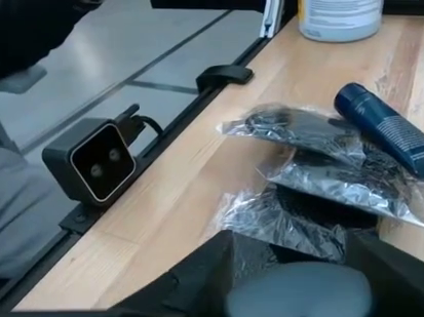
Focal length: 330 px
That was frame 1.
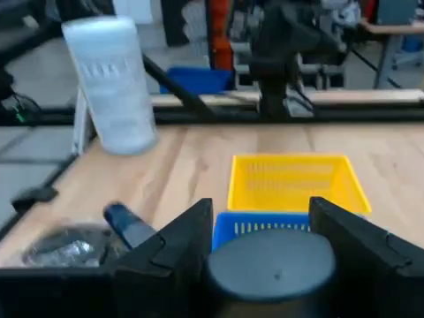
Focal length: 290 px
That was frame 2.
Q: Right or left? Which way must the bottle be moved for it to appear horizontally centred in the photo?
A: right
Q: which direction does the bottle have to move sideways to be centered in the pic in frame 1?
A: left
